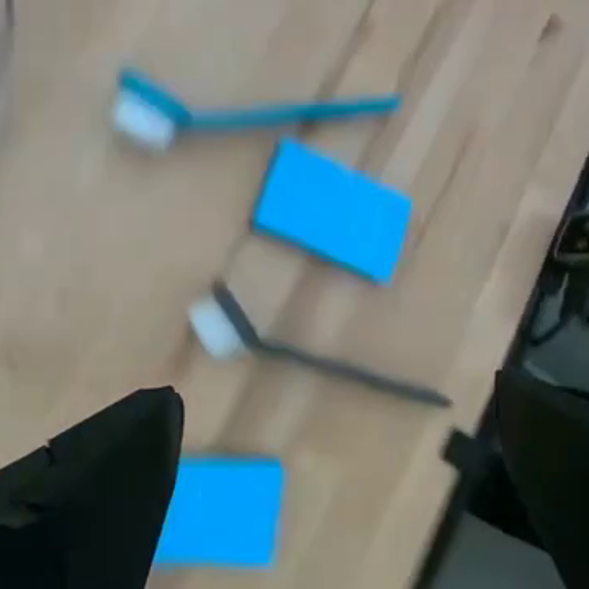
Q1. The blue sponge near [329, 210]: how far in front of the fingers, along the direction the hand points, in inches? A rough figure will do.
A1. 10 inches

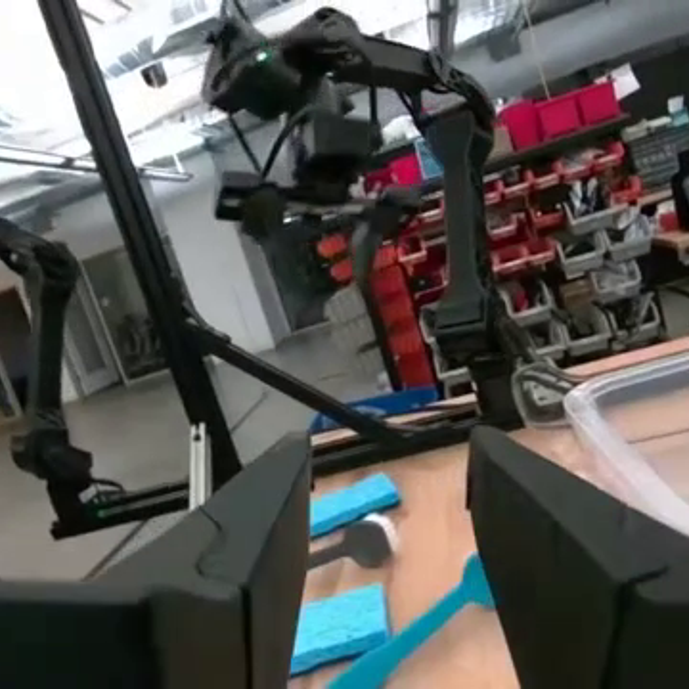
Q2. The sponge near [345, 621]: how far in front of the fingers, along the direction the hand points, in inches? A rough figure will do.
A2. 10 inches

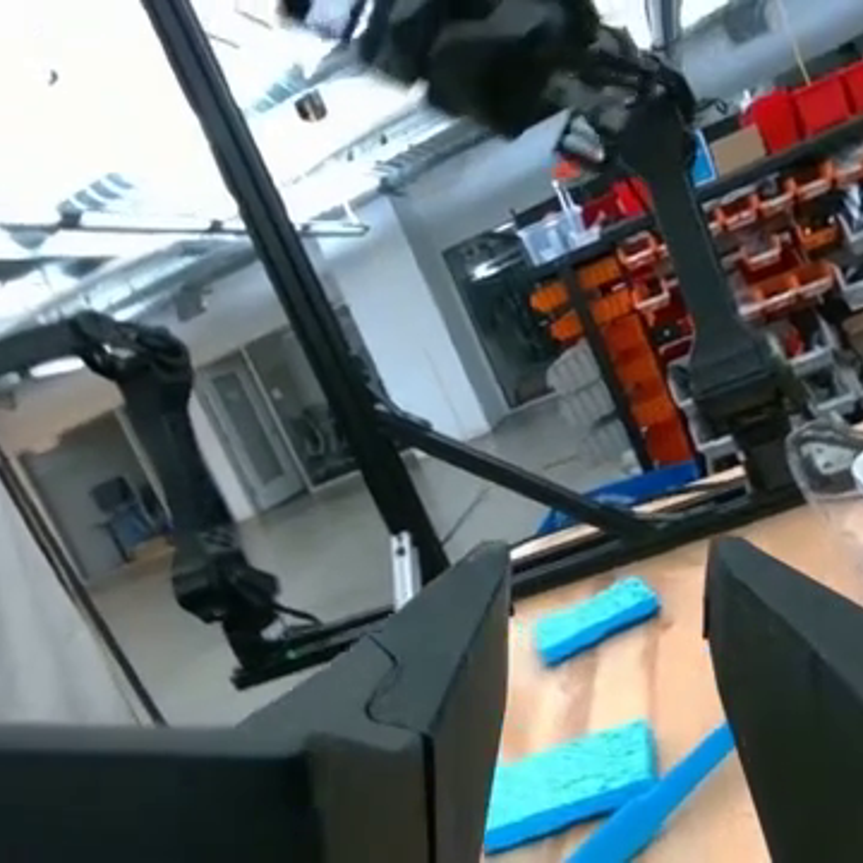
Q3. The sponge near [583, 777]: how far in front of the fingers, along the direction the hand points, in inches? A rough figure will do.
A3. 10 inches

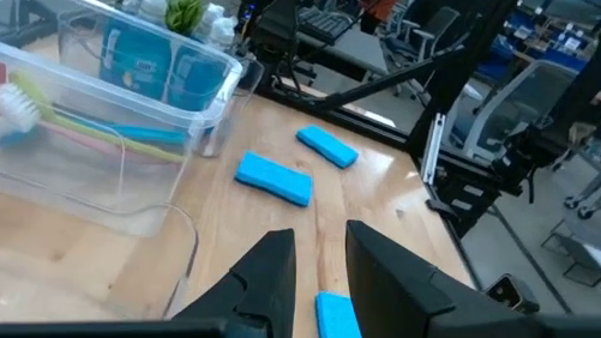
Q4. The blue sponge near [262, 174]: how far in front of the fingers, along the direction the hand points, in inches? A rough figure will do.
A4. 15 inches

